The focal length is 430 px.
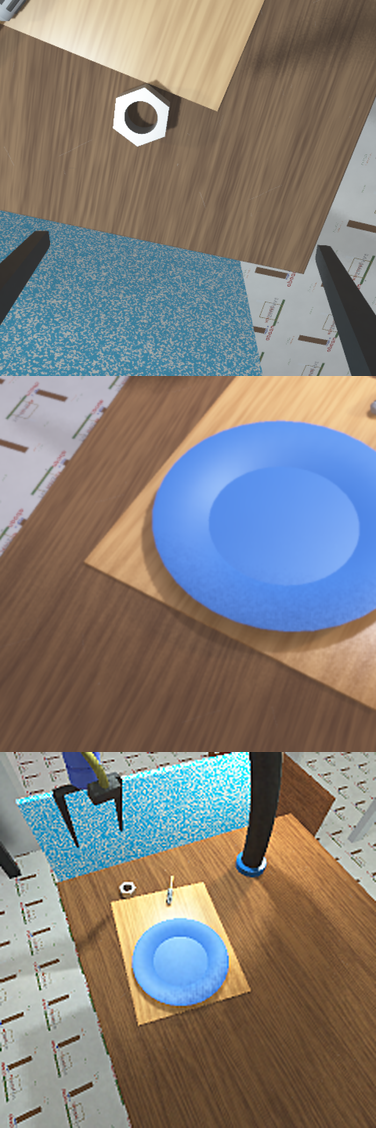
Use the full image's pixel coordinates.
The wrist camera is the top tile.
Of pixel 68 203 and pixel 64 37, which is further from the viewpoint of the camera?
pixel 68 203

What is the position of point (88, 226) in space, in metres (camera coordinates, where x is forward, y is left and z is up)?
(0.376, 0.085, -0.033)

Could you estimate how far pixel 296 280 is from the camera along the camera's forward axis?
1.41 meters

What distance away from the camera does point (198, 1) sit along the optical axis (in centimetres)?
30.6

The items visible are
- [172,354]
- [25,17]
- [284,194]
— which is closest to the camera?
[25,17]

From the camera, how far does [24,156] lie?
35.3 centimetres

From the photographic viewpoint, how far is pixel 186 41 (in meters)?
0.32

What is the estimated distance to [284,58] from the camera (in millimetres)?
322

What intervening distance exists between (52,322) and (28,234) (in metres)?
0.18

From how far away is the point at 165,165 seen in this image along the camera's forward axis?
0.35 metres

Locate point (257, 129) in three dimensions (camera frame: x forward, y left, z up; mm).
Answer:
(343, -56, 47)

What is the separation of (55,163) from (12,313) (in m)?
0.21

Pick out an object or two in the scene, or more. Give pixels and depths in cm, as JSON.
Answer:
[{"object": "nut", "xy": [130, 127], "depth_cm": 32.8}]

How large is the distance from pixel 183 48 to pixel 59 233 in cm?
40.6

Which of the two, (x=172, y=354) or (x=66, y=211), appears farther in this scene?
(x=172, y=354)

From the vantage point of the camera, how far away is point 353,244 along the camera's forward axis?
1.36 m

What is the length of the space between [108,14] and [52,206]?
0.531 feet

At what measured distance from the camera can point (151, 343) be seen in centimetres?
47.7
